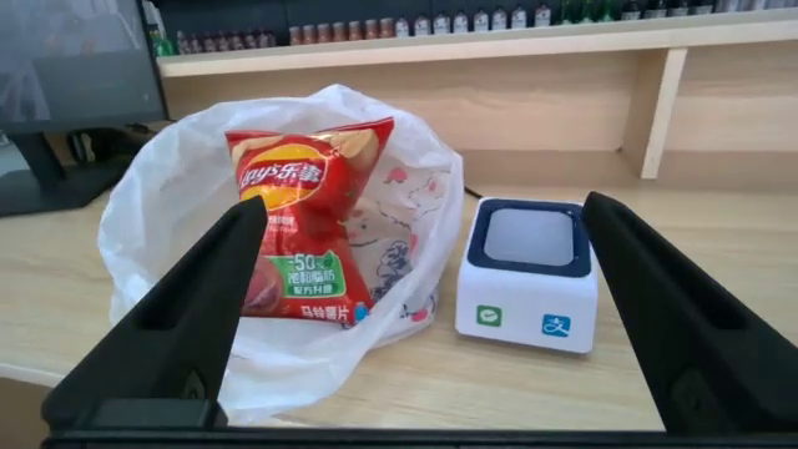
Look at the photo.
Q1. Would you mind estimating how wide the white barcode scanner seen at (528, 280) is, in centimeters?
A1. 9.0 centimeters

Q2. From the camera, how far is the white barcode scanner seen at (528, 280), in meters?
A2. 0.281 meters

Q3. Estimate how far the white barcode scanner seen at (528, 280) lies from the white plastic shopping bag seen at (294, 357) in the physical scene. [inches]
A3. 6.5 inches

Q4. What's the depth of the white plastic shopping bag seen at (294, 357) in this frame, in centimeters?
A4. 27.2 centimeters

